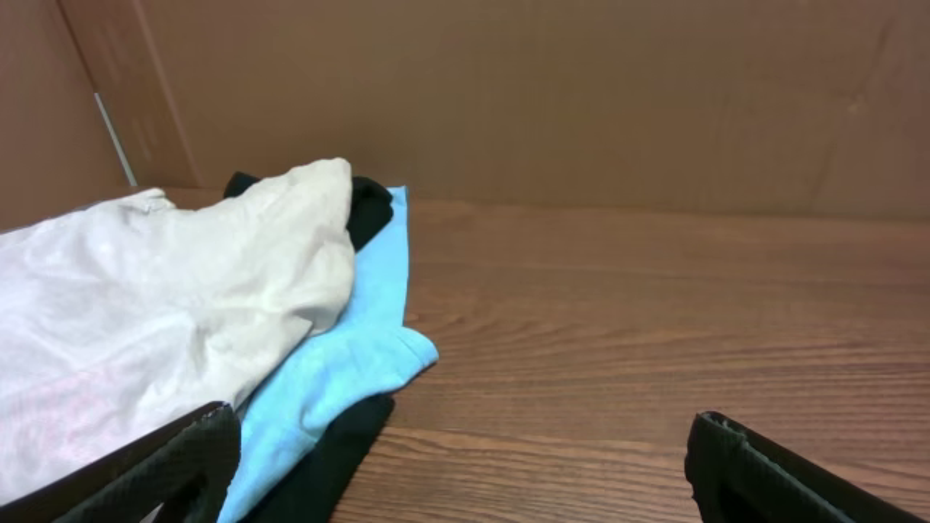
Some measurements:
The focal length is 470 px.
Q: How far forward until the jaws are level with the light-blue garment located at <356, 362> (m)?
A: About 0.190 meters
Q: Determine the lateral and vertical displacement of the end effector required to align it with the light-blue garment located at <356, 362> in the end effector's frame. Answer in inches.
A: 3.0 inches left, then 5.2 inches down
